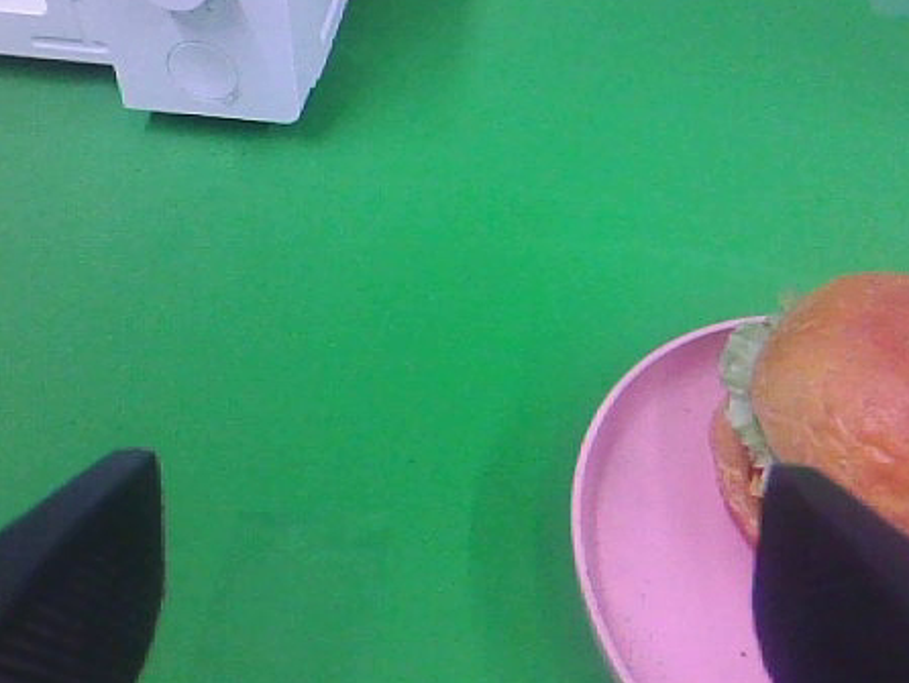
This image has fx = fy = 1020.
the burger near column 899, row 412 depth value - 30 cm
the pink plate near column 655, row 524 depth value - 38 cm
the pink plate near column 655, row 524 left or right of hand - right
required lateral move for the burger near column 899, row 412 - right
